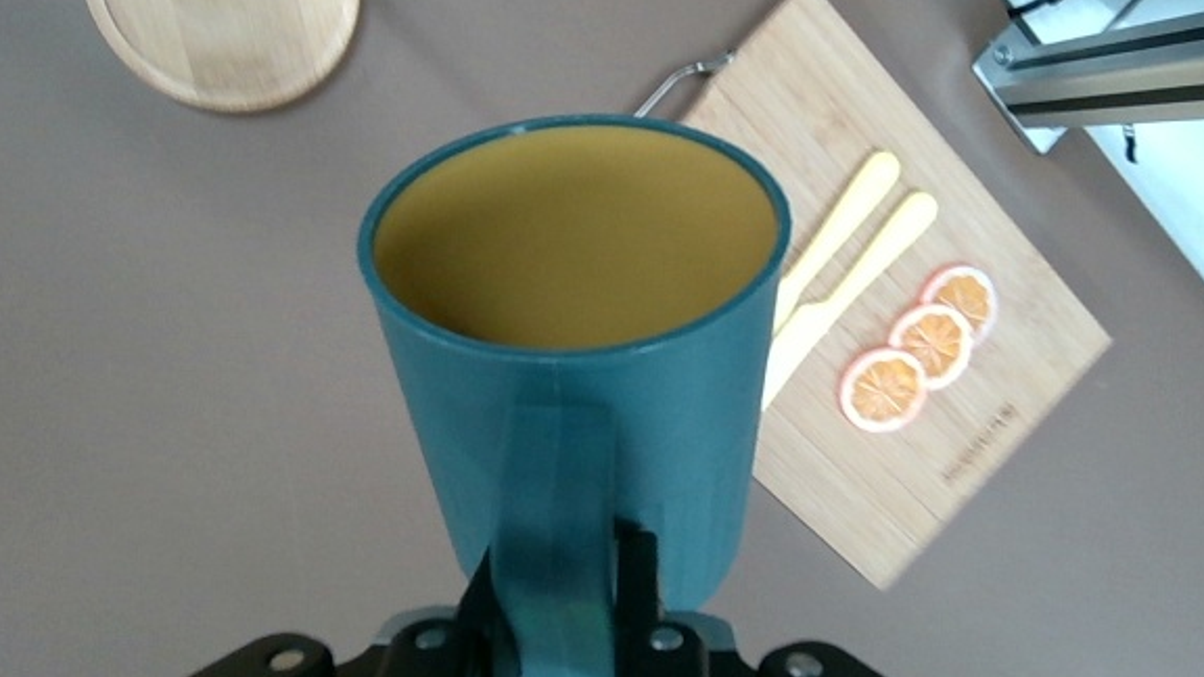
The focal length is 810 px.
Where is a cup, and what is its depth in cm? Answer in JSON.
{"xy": [569, 272], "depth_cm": 18.7}
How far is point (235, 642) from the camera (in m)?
0.490
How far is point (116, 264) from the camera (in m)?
0.442
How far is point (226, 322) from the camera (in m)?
0.459
